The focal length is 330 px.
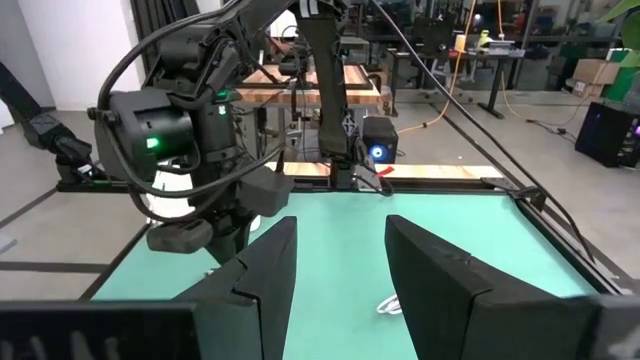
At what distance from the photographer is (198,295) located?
0.058 m

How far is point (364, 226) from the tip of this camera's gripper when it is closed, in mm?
498

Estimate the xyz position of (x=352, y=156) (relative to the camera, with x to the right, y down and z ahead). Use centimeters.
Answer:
(7.0, -4.3, 66.6)

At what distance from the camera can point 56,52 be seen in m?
3.575

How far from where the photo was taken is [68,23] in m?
3.464

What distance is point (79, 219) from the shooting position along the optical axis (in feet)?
6.891

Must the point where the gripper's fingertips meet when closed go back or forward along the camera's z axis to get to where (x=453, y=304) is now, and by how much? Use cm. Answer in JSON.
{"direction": "back", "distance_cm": 4.3}

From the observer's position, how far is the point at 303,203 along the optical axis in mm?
666

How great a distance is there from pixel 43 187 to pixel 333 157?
9.245 ft

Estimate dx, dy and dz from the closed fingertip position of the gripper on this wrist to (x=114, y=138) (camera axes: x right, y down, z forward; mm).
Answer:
(-175, -50, 151)

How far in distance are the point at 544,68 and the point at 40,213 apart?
5.839 metres

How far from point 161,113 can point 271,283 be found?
0.262m

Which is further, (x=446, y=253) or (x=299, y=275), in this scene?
(x=299, y=275)

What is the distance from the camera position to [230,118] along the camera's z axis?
0.332 meters

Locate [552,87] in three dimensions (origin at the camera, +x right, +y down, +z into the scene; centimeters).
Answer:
(337.1, -129.4, 462.6)

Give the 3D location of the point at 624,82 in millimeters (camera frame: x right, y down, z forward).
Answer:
(3682, -1140, 3867)

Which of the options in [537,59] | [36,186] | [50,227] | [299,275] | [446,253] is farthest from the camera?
[537,59]

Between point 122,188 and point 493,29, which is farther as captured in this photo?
point 493,29

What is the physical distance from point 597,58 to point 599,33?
1.066 ft

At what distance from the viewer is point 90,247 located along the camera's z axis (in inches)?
72.58

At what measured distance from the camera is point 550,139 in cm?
320.9

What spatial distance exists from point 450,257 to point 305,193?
0.629m

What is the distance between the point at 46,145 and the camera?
0.657 meters

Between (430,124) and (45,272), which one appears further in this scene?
(430,124)

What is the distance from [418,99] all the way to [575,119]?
178.1 cm

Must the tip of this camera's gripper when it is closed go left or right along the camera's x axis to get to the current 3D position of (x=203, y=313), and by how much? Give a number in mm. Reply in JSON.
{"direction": "left", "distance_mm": 23}

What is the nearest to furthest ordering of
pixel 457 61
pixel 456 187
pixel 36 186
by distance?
pixel 456 187 < pixel 36 186 < pixel 457 61
